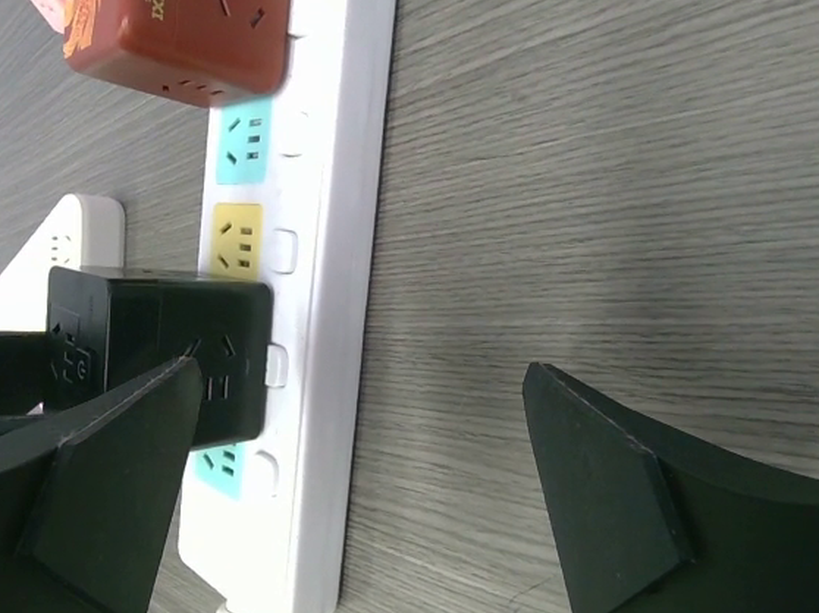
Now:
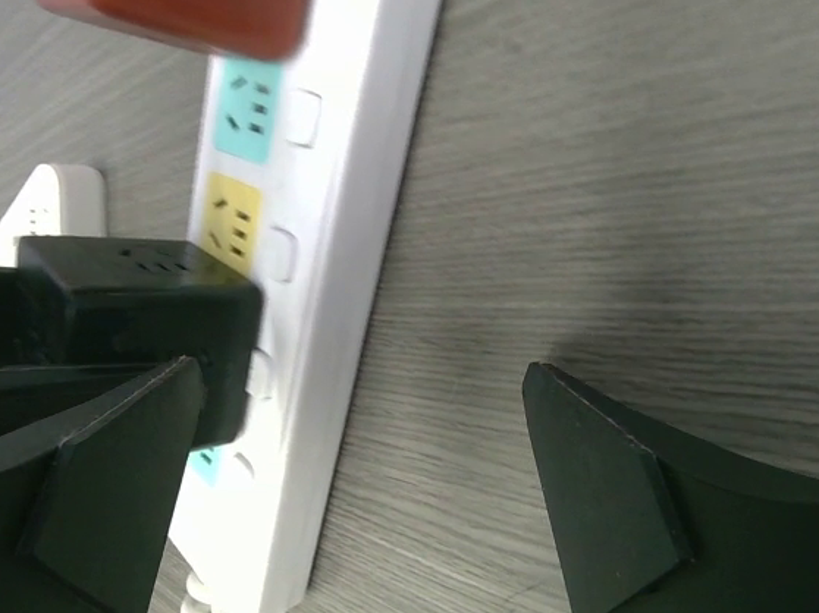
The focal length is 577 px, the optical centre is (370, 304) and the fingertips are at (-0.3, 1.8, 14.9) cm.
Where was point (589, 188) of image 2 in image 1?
[585, 219]
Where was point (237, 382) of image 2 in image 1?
[254, 375]
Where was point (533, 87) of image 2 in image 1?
[536, 131]
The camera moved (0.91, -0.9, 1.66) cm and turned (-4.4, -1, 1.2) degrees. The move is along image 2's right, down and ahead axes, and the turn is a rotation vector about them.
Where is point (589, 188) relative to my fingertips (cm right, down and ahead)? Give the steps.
Same point in image 1: (585, 219)
Lens distortion: small
Without the rotation = (585, 219) rotated by (4.4, 1, -1.2) degrees = (597, 168)
Shift in y = 168 − 188 = -20 px
Pixels from centre = 168 − 304 = -136 px
Depth = (focal length × move down − pixels from centre × move ahead) ÷ shift = (577 × (-0.9) − (-136) × 1.66) ÷ (-20) = (-519.3 − (-225.76)) ÷ (-20) = -293.54 ÷ (-20) = 14.7 cm
Right of the camera = (x − centre x) × depth ÷ focal length = (589 − 370) × 14.7 ÷ 577 = 5.6 cm
Down from the camera = (y − centre y) × depth ÷ focal length = (188 − 304) × 14.7 ÷ 577 = -3.0 cm
From the fingertips = (right, down, depth) − fingertips = (5.6, -3.0, 14.7) − (-0.3, 1.8, 14.9) = (5.9, -4.8, -0.2) cm
Between the fingers? no
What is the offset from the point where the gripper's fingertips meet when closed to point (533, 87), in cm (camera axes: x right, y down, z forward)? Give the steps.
Same point in image 1: (536, 131)
Lens distortion: small, but the point shifts too little to triangulate reliably
Depth ≈ 14.9 cm
Right of the camera = (x − centre x) × depth ÷ focal length = (533 − 370) × 14.9 ÷ 577 = 4.2 cm
Down from the camera = (y − centre y) × depth ÷ focal length = (87 − 304) × 14.9 ÷ 577 = -5.6 cm
From the fingertips = (right, down, depth) − fingertips = (4.2, -5.6, 14.9) − (-0.3, 1.8, 14.9) = (4.5, -7.4, 0.0) cm
Between the fingers? no
